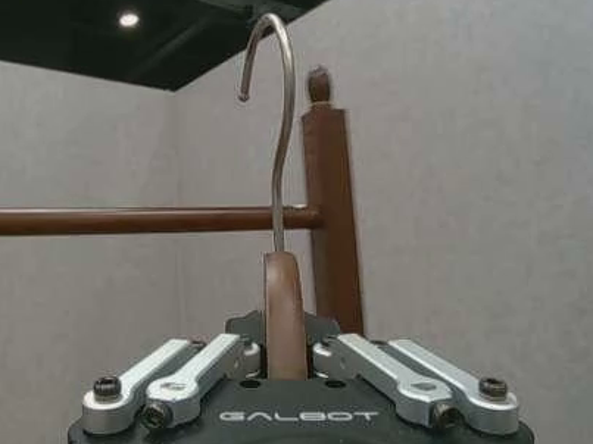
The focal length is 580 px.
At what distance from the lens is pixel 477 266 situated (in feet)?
4.466

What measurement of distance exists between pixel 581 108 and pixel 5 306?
72.76 inches

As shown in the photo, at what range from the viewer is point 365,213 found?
1.615m

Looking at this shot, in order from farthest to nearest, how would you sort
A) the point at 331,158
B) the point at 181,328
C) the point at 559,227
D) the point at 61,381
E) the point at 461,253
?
the point at 181,328 > the point at 61,381 > the point at 461,253 > the point at 559,227 > the point at 331,158

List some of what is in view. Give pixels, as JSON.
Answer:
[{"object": "wooden hanger", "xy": [286, 313]}]

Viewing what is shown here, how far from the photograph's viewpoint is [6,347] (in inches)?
76.75

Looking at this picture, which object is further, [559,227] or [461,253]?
[461,253]

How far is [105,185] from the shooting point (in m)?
2.253

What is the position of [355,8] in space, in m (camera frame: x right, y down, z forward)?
(0.171, -0.627, 1.675)

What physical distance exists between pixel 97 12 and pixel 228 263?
4.338m

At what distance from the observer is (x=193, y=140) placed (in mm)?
2371

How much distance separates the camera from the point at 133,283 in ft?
7.431

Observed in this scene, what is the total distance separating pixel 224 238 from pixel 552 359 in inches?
47.10

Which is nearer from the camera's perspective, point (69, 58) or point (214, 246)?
point (214, 246)

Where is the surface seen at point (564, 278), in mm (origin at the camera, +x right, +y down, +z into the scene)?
(539, 114, 1212)

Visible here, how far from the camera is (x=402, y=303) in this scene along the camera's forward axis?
1.523 meters

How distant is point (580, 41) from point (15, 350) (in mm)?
1924

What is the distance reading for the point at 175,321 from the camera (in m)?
2.357
